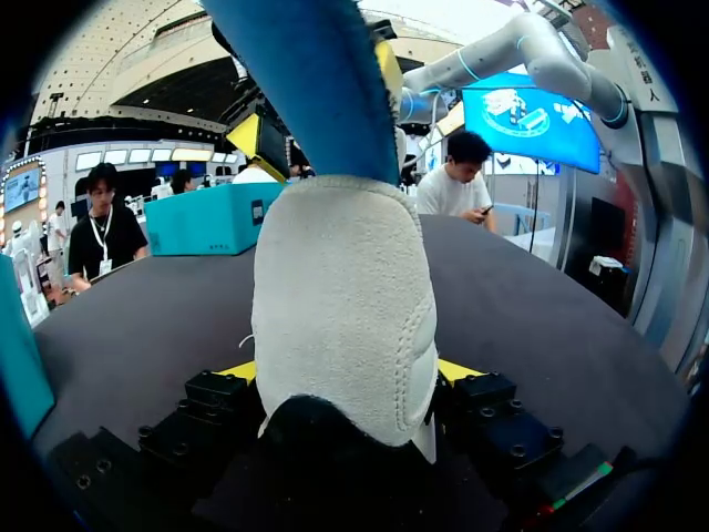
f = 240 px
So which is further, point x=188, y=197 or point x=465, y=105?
point x=465, y=105
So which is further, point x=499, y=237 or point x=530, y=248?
point x=530, y=248
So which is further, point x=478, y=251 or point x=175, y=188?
point x=175, y=188
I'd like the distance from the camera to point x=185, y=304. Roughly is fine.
approximately 23 cm
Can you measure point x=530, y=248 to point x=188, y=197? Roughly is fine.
approximately 207 cm
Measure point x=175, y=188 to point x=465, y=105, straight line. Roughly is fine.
approximately 230 cm
